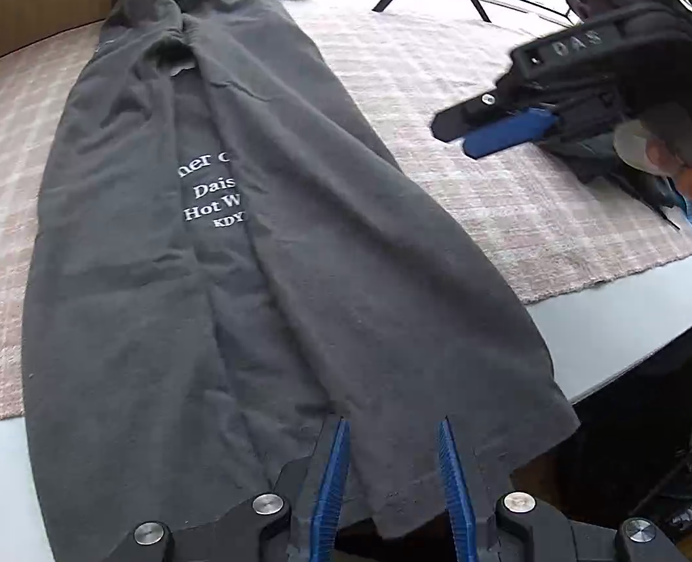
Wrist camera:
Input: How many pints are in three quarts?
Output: Six pints
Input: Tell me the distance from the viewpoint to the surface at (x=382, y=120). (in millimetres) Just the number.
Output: 324
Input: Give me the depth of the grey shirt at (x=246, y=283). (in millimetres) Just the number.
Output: 214
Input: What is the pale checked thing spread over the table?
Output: A cloth, like a tablecloth
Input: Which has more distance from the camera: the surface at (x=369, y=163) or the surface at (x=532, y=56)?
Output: surface at (x=369, y=163)
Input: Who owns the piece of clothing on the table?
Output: Can't tell from the photo
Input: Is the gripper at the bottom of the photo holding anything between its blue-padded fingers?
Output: No, its fingers are open and nothing is gripped between them.
